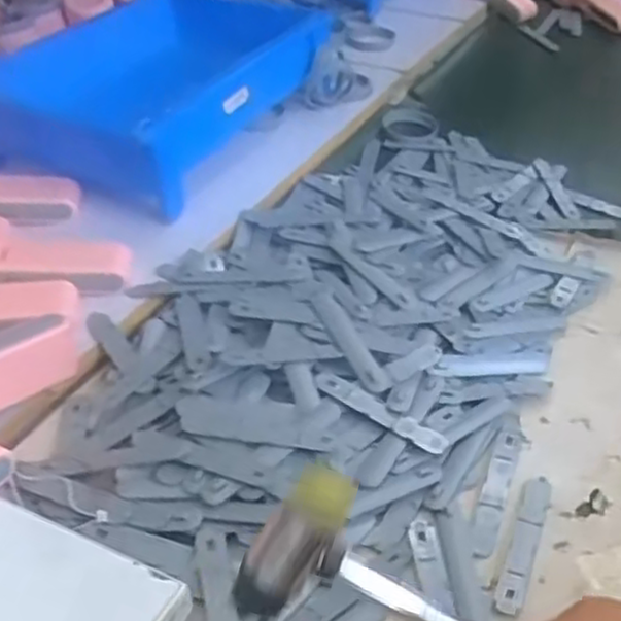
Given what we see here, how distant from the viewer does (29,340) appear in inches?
19.04

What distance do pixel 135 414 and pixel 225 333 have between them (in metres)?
0.09

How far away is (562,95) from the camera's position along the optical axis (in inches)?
39.89

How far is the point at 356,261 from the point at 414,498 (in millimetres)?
209

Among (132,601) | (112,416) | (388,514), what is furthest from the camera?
(112,416)

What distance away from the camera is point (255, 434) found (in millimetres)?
452

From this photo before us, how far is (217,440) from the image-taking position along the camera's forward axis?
0.45 meters

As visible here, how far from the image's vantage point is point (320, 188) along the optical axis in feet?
2.29

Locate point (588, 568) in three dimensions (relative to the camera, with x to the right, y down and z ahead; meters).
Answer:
(0.153, 0.143, 0.396)

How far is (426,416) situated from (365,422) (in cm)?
3.9

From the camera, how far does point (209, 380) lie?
1.588 feet

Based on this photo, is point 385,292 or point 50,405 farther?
point 385,292

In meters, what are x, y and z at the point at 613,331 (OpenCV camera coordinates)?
(0.227, 0.015, 0.545)

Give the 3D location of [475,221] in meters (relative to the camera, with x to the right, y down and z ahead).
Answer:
(0.141, -0.076, 0.641)

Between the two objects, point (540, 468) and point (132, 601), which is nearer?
point (132, 601)

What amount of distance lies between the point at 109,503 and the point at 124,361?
119 mm

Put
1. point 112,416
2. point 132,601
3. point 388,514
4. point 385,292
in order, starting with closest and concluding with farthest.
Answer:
point 132,601, point 388,514, point 112,416, point 385,292

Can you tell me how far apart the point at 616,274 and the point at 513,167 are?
0.18 m

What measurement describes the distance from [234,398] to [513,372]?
189 mm

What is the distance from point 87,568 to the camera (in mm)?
389

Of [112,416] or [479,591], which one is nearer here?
[479,591]

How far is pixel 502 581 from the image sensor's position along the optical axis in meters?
0.39

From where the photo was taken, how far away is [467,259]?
0.60 metres
